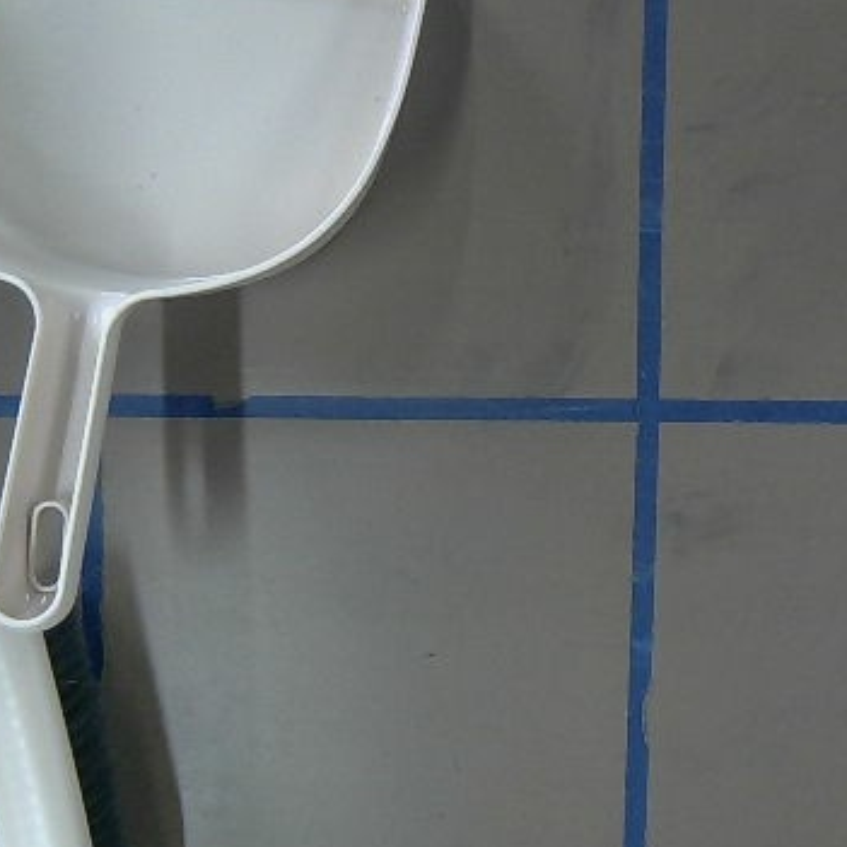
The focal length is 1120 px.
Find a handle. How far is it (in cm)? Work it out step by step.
Pixel: (51, 466)
Edges: (24, 625), (80, 297)
Span in the image = √((80 − 24)² + (625 − 297)²) = 333 px
True span ≈ 12.8 cm
Distance = focal length × true span ÷ span in the image = 1120 × 12.8 ÷ 333 = 43.1 cm
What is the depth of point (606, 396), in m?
0.486
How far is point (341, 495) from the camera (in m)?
0.493
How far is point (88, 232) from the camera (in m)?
0.488
